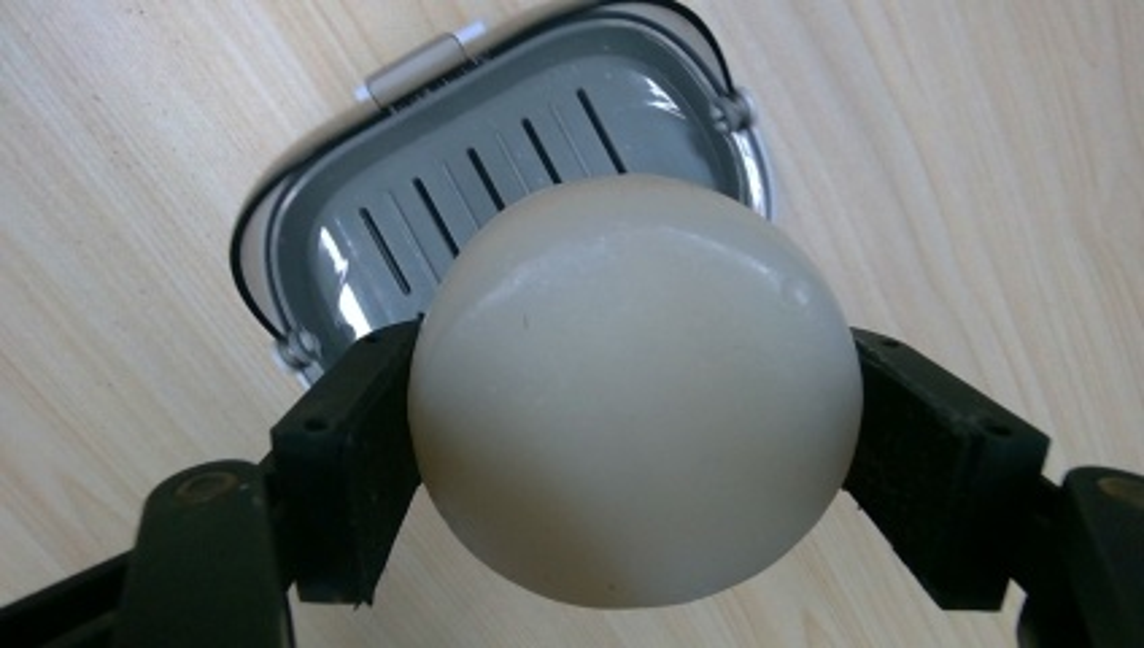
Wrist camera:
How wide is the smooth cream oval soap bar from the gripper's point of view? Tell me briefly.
6.2 cm or so.
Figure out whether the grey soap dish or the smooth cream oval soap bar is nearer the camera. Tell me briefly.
the smooth cream oval soap bar
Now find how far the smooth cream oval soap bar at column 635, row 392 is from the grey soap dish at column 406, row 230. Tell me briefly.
Roughly 13.0 cm.
